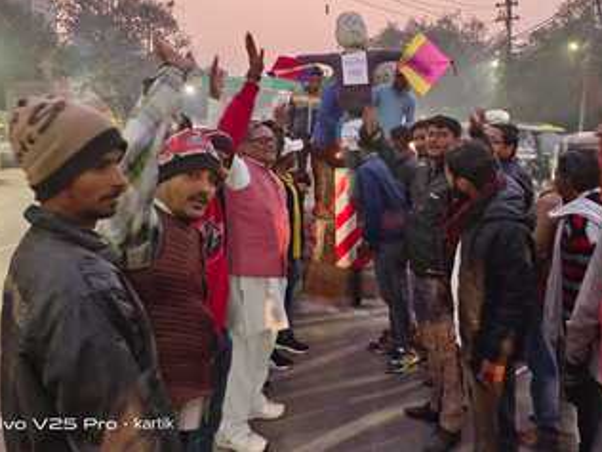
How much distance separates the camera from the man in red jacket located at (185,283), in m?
Approx. 2.406 meters

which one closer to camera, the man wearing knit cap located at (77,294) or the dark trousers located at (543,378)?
The man wearing knit cap

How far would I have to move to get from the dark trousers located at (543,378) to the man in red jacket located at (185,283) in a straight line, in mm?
Approx. 1926 millimeters

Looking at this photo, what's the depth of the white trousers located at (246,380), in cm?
Approx. 312.5 centimeters

